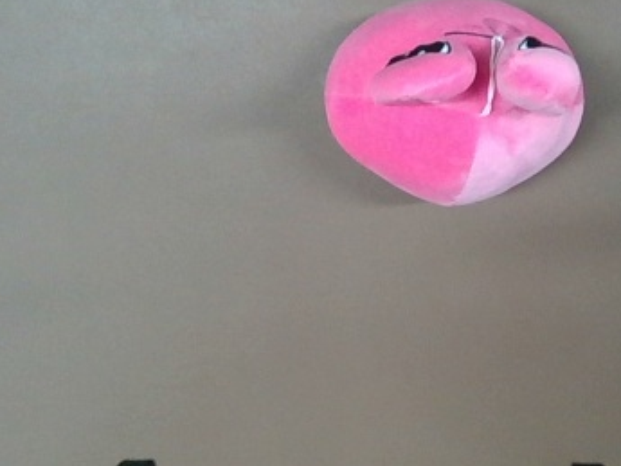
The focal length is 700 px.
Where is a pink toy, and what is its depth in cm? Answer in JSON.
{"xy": [452, 92], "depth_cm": 41.1}
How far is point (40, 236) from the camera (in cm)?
62.7
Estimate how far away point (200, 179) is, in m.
0.61
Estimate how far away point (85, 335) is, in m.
0.65
